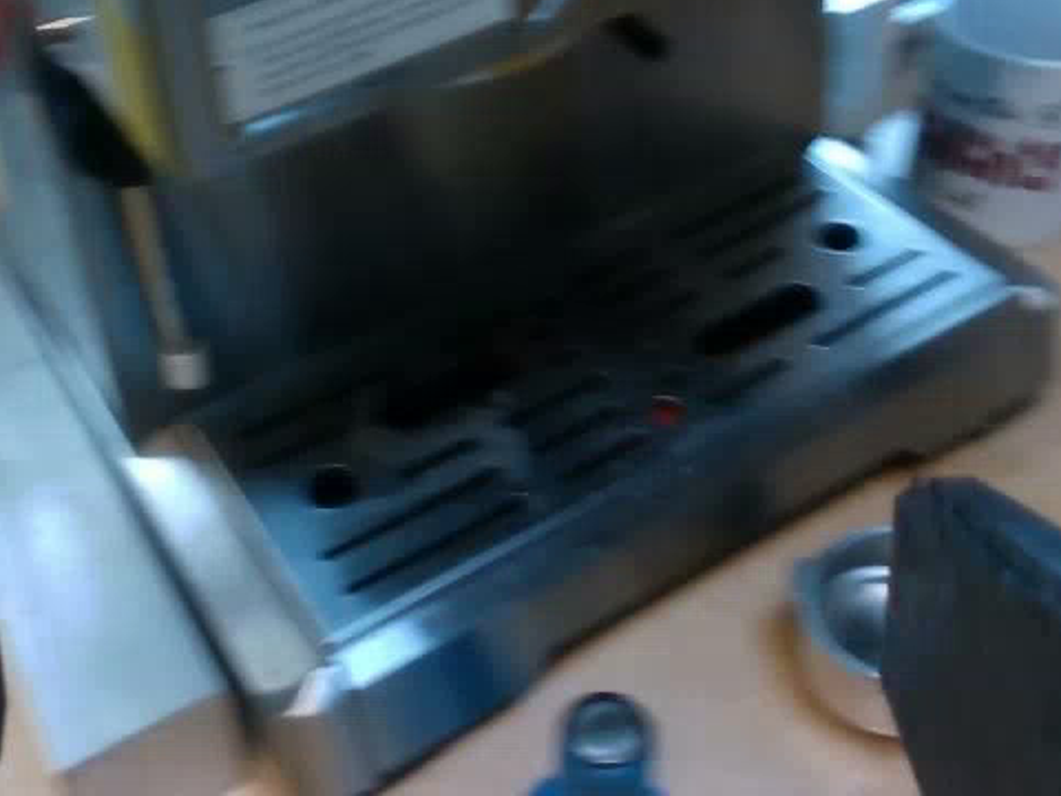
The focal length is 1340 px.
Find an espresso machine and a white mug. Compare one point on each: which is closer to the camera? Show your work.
Espresso machine: pixel (434, 222), depth ≈ 47.9 cm
White mug: pixel (1009, 122), depth ≈ 55.0 cm
Comparison: 47.9 < 55.0
Closer: espresso machine
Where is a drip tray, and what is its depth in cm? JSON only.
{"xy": [394, 536], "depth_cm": 42.1}
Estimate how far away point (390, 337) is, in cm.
49.0
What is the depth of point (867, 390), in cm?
45.9
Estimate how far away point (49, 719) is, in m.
0.386
